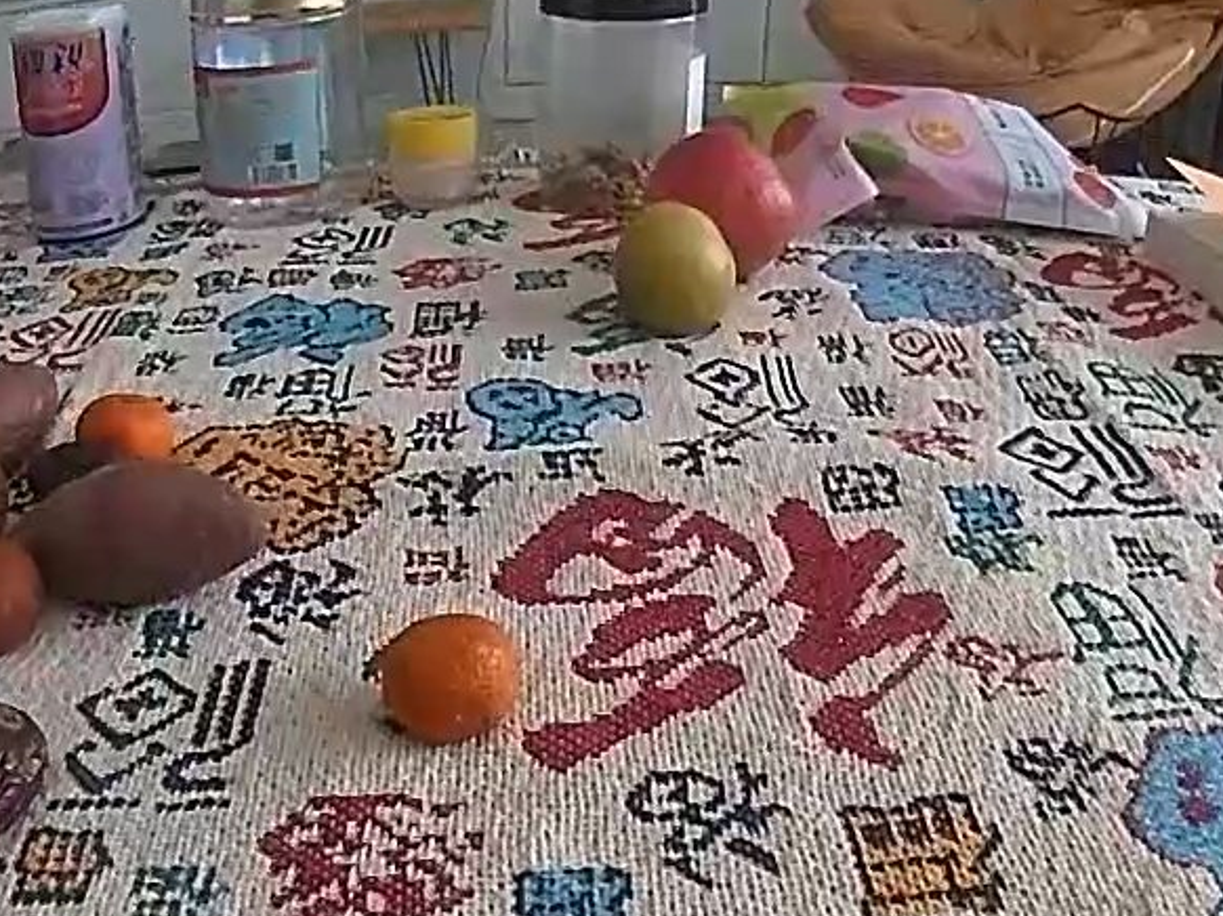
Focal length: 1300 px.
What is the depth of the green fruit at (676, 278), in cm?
50.8
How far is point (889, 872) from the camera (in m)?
0.27
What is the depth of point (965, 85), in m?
1.91
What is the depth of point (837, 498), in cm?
39.4
